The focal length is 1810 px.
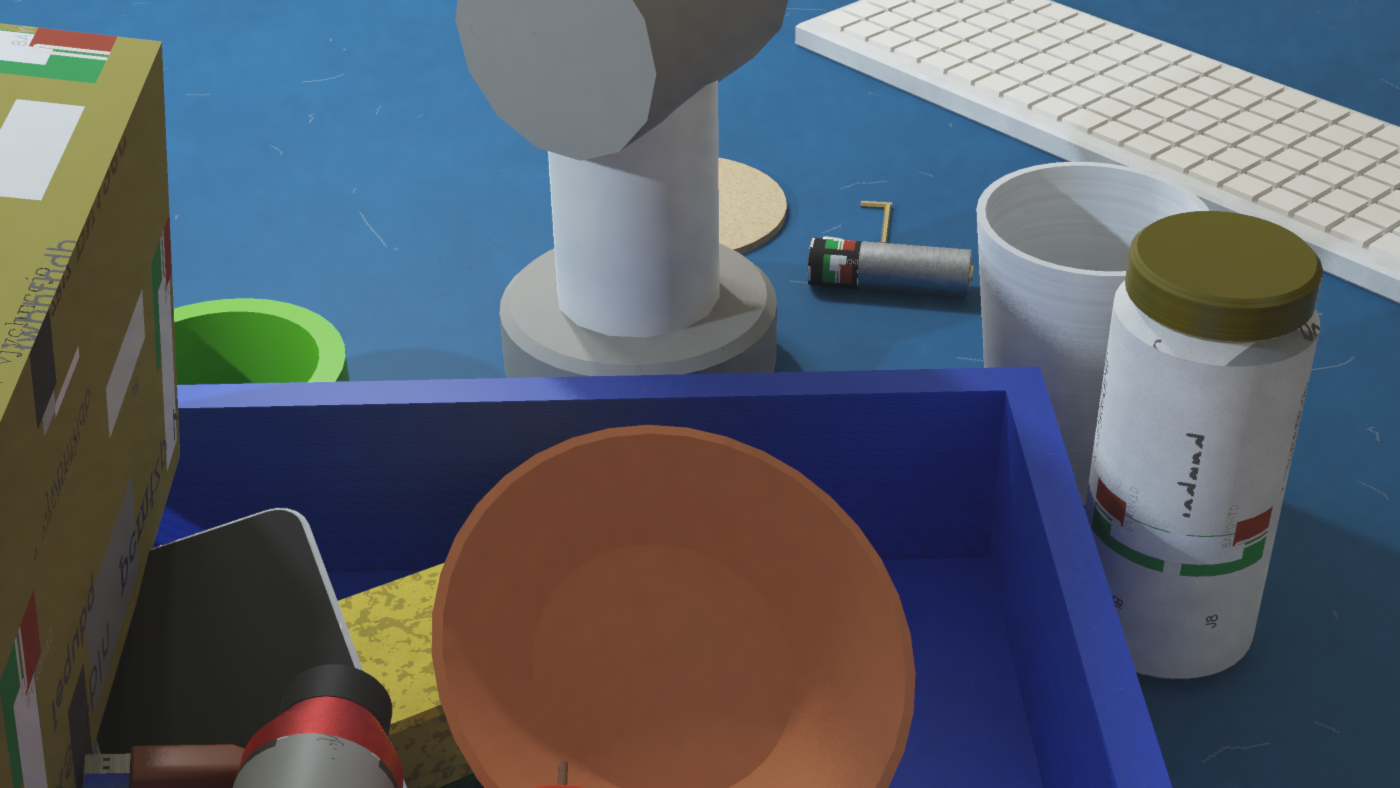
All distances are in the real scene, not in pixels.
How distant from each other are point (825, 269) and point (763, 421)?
0.20m

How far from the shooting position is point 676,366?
690 millimetres

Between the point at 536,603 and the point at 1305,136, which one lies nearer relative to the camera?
the point at 536,603

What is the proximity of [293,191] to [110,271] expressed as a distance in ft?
1.41

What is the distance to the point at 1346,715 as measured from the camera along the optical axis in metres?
0.58

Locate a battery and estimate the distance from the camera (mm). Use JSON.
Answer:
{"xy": [890, 267], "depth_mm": 783}

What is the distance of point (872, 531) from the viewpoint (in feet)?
2.08

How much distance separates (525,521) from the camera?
52.5 cm

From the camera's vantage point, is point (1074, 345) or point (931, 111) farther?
point (931, 111)

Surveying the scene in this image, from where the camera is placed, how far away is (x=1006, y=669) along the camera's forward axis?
1.952 ft

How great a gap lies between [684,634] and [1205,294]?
0.587ft

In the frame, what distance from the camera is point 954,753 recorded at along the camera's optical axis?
56.4 centimetres

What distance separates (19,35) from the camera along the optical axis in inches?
19.29

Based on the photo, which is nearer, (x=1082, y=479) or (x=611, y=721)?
(x=611, y=721)

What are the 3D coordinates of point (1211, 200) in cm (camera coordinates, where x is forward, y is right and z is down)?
(83.7, 23.7, -8.9)

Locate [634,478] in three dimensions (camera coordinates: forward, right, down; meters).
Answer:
(0.542, -0.020, 0.025)

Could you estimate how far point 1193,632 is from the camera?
1.886ft

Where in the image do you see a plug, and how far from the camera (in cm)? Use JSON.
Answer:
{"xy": [165, 767], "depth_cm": 48.2}

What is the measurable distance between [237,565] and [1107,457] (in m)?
0.27
